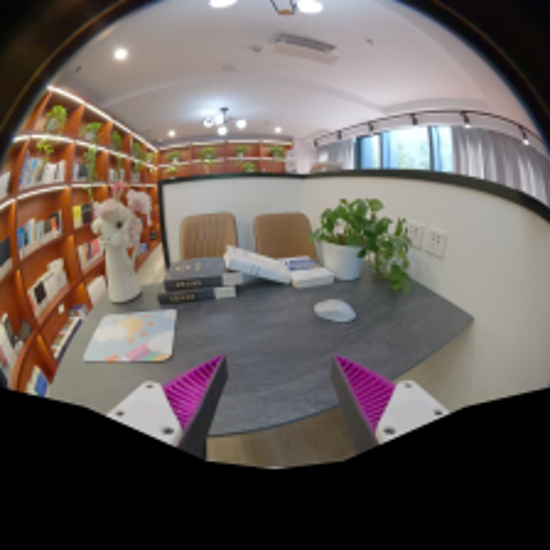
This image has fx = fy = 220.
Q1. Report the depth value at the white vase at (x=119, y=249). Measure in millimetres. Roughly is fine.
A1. Estimated at 522 mm.

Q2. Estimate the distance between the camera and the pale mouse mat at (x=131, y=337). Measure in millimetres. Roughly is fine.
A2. It's 416 mm away.

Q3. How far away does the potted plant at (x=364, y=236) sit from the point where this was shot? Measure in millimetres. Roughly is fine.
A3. Its depth is about 646 mm.

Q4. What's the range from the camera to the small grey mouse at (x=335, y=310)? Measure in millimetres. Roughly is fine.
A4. Its depth is about 495 mm.

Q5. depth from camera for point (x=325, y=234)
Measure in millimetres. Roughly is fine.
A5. Depth: 685 mm.

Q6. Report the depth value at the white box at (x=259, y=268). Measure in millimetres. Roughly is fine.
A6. It's about 651 mm away.

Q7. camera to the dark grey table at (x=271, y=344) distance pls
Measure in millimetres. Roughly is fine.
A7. Roughly 435 mm from the viewpoint.

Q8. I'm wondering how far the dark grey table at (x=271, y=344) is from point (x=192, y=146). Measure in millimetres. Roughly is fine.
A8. It comes to 4911 mm.

